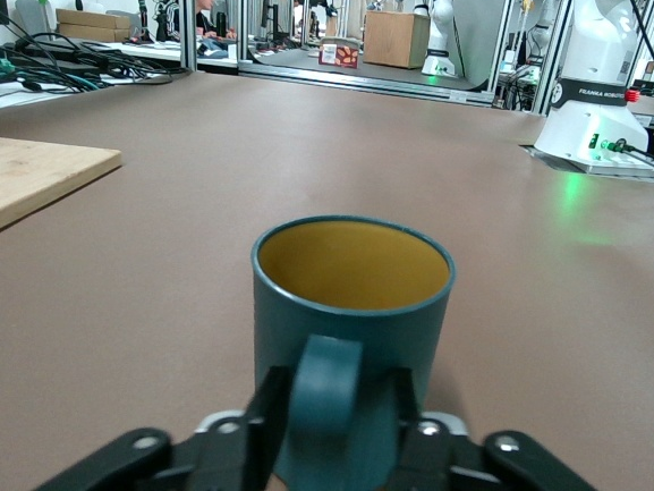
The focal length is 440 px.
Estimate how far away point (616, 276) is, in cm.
40.4
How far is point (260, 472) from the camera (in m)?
0.121
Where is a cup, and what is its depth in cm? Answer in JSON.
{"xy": [351, 289], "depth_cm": 20.6}
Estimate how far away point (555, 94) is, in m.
0.849
